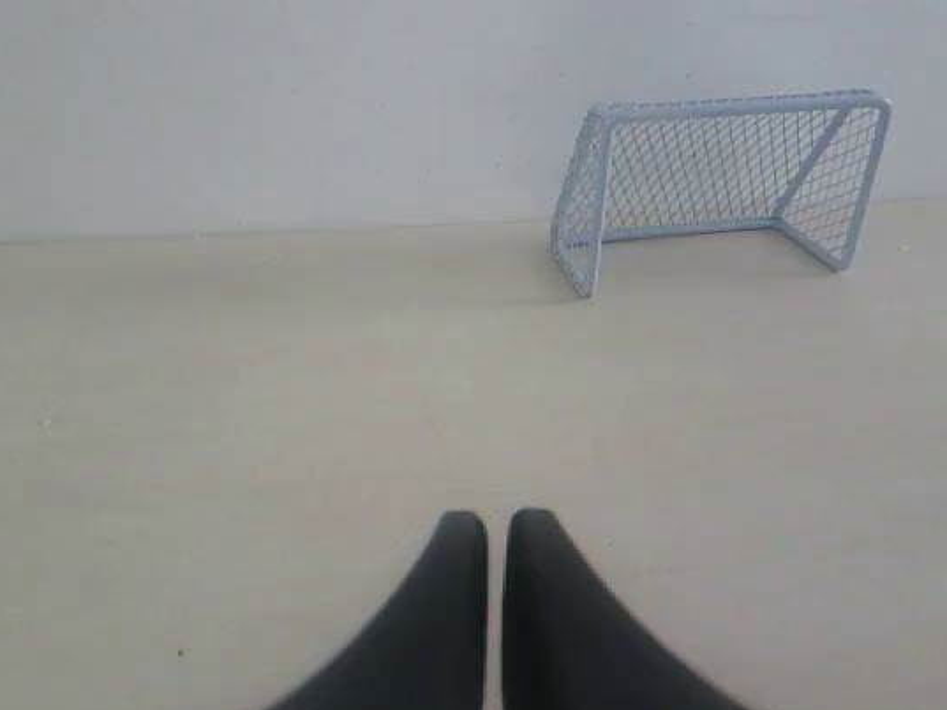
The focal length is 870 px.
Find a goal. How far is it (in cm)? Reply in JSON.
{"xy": [723, 177], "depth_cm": 68.1}
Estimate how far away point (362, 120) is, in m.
0.651
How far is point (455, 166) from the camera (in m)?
0.681
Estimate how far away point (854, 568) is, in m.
0.379
